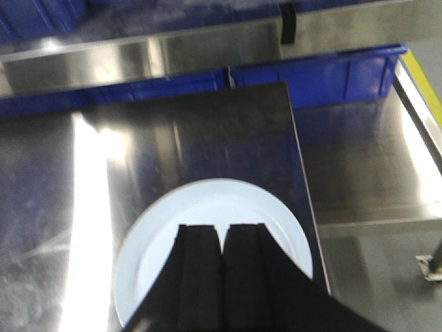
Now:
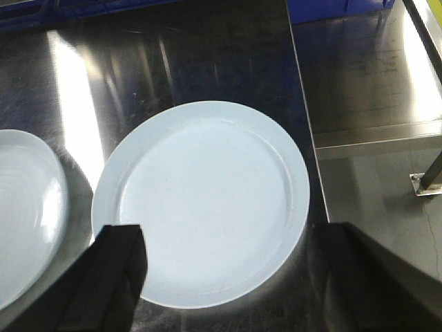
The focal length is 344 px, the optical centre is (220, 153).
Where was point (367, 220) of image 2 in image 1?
[377, 305]
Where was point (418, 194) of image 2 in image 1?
[427, 277]
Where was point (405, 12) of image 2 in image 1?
[400, 102]
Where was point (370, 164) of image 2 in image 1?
[377, 244]
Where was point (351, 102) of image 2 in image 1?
[354, 183]
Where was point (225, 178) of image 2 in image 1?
hidden
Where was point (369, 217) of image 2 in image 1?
[379, 301]
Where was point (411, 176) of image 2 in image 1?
[418, 258]
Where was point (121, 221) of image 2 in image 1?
[137, 289]
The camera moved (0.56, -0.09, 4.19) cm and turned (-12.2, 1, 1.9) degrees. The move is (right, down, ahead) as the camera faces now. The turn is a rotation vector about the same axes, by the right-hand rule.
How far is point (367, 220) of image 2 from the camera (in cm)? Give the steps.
In image 1: (377, 305)
Lens distortion: small
Without the rotation = (377, 305) rotated by (12.2, -1, -1.9) degrees = (363, 218)
Disparity in x = 363 - 367 = -4 px, too small to triangulate
Depth: about 106.1 cm
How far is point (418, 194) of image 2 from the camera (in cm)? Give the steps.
In image 1: (427, 277)
Lens distortion: small
Without the rotation = (427, 277) rotated by (12.2, -1, -1.9) degrees = (412, 192)
Disparity in x = 412 - 418 = -6 px, too small to triangulate
Depth: about 103.8 cm
